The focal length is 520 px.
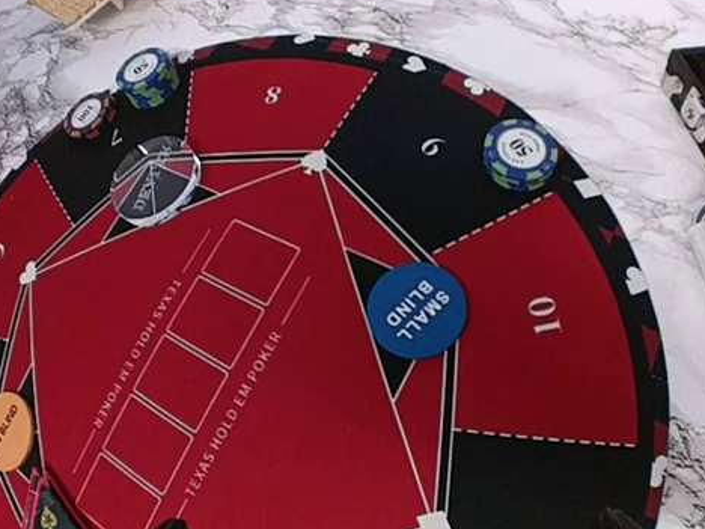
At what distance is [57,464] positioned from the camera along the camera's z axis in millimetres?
247

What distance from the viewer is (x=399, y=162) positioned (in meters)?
0.287

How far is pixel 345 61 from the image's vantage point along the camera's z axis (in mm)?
327

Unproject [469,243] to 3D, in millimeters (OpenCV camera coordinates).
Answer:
(59, -11, 261)

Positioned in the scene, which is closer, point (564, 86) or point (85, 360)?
point (85, 360)

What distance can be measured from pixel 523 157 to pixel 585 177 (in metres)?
0.040

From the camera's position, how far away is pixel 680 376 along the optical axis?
21.7 cm

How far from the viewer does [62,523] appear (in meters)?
0.227

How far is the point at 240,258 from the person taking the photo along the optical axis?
278 millimetres

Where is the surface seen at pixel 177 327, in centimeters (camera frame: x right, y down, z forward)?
(-9.5, 3.3, 26.8)

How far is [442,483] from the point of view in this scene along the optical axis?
0.216 meters

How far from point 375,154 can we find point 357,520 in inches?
7.63

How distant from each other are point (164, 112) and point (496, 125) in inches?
8.66

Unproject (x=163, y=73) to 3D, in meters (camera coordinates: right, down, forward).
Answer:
(-0.130, -0.131, 0.325)

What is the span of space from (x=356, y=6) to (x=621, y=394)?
31.1cm

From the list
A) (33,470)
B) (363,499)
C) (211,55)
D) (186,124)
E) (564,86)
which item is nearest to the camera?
(363,499)

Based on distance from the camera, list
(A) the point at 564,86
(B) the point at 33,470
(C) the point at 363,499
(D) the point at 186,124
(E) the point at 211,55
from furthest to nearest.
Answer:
(E) the point at 211,55 > (D) the point at 186,124 > (A) the point at 564,86 > (B) the point at 33,470 > (C) the point at 363,499

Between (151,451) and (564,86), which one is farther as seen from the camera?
(564,86)

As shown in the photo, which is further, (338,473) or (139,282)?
(139,282)

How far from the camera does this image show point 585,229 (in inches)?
10.00

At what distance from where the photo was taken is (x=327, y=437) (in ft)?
0.764

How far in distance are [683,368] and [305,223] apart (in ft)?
0.696

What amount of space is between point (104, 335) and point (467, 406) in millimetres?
202
